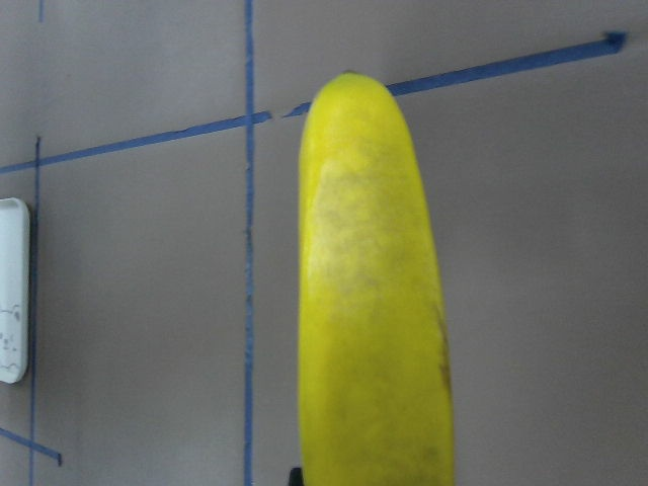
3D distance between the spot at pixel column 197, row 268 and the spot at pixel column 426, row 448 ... 40.7 cm
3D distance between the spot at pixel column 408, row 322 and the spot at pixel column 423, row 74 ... 29.1 cm
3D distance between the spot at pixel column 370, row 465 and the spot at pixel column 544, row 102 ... 28.7 cm
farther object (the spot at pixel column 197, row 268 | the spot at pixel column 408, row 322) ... The spot at pixel column 197, row 268
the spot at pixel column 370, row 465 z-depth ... 11.1 cm
